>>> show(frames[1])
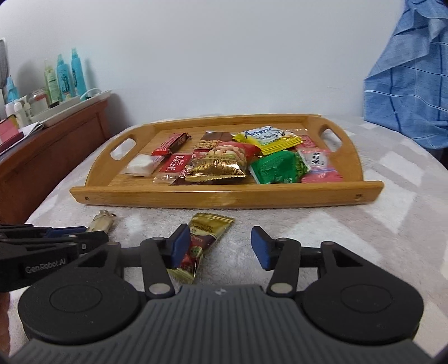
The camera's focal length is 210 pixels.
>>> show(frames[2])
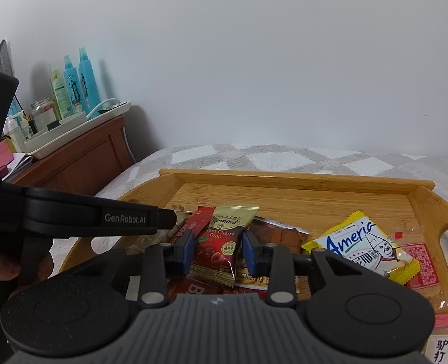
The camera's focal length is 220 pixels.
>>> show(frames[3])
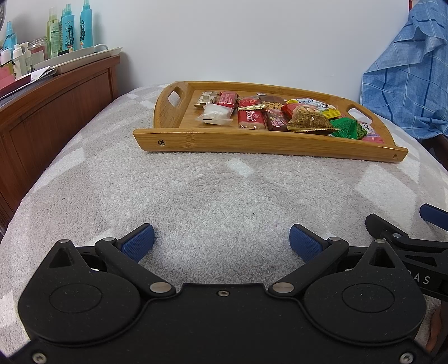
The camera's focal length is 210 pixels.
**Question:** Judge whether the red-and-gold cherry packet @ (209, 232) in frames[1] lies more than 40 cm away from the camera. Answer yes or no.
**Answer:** no

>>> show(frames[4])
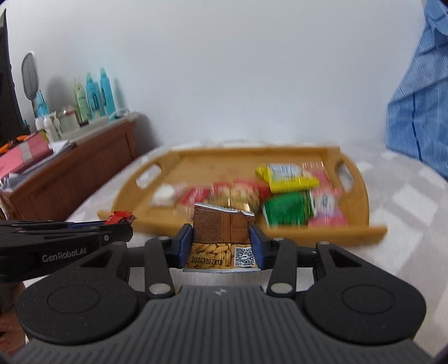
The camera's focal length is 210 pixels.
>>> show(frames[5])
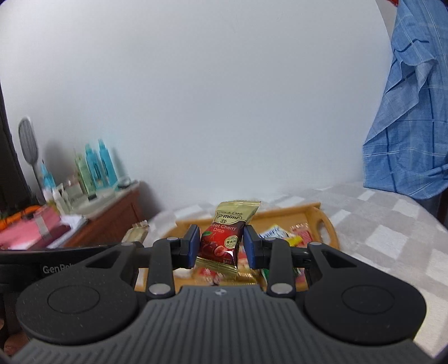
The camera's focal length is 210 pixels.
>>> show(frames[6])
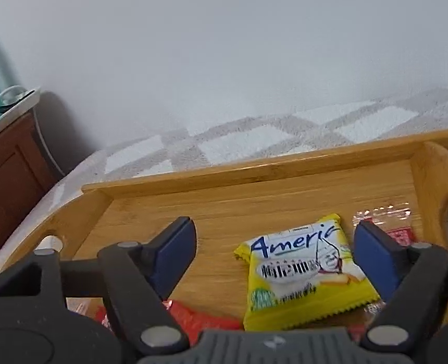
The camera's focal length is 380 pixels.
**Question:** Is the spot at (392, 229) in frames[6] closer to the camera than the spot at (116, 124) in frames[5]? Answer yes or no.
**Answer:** yes

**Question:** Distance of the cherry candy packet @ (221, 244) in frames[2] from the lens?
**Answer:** about 14.0 cm

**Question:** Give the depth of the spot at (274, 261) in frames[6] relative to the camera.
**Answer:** about 22.5 cm

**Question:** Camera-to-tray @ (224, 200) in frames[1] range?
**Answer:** about 20.0 cm

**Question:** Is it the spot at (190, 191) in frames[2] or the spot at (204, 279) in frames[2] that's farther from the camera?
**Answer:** the spot at (190, 191) in frames[2]

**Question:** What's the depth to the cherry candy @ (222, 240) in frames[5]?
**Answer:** about 13.4 cm

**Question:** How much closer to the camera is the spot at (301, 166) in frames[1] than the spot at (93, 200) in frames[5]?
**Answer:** 35.5 cm

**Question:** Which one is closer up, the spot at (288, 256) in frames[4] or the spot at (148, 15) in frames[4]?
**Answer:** the spot at (288, 256) in frames[4]

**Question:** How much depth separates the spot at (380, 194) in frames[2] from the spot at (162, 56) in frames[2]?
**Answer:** about 22.2 cm

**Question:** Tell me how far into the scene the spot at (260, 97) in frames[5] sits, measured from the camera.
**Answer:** about 60.2 cm

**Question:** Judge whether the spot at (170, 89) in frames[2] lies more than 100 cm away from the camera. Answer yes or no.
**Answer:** no

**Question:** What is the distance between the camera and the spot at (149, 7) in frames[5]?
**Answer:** about 52.0 cm

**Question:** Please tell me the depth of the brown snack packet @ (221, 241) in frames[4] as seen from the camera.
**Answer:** about 13.4 cm

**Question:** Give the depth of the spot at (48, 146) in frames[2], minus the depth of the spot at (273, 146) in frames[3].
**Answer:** 9.0 cm

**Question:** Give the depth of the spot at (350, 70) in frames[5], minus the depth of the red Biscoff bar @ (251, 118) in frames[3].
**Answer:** 24.2 cm

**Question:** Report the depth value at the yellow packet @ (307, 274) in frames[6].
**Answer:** about 20.8 cm

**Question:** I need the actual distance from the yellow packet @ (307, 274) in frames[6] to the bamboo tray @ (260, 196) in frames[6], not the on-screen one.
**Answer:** about 12.1 cm

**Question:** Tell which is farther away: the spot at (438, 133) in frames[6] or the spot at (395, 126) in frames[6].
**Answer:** the spot at (395, 126) in frames[6]

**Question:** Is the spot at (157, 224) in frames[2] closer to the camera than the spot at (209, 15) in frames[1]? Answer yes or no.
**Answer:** yes

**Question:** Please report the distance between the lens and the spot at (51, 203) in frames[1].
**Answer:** about 27.6 cm

